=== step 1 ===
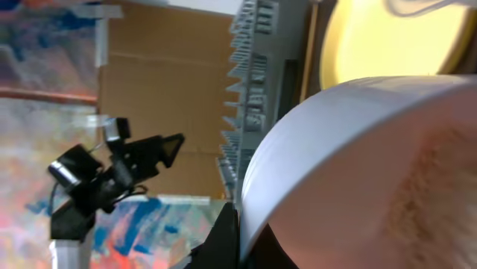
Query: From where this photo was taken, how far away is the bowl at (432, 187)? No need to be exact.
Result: About 11 cm.
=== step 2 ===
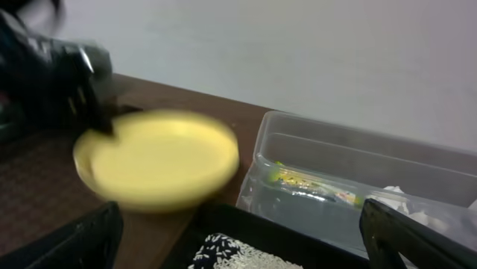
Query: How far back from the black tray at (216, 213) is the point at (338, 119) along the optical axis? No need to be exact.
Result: 31 cm more distance.
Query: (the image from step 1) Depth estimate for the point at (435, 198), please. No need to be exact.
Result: Estimated at 11 cm.
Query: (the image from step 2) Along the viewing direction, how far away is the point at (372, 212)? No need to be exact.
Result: I'd say 8 cm.
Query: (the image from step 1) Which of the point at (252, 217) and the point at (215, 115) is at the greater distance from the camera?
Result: Farther: the point at (215, 115)
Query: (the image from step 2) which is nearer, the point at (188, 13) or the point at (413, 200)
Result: Pretty sure it's the point at (413, 200).
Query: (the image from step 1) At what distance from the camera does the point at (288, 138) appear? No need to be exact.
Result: Its depth is about 8 cm.
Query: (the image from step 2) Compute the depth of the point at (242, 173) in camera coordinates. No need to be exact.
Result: Somewhere near 38 cm.
